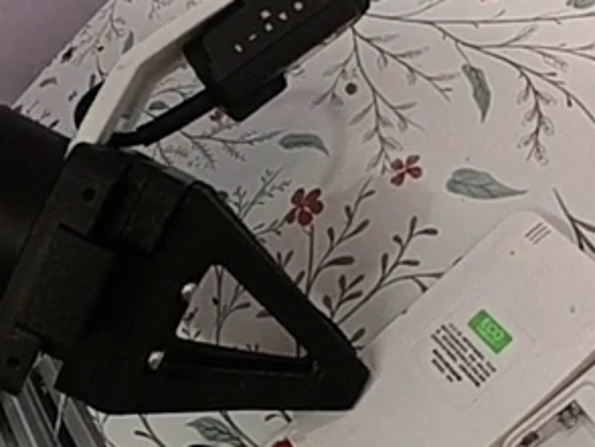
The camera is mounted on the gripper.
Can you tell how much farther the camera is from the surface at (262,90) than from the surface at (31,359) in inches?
Around 1.8 in
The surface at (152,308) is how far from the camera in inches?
Around 6.9 in
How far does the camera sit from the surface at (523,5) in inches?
Around 11.3 in
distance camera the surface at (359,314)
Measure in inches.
Around 9.7 in
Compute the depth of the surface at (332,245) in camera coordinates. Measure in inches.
Around 10.6 in
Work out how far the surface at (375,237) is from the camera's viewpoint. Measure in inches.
Around 10.2 in
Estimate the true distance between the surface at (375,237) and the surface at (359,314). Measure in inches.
Around 1.2 in
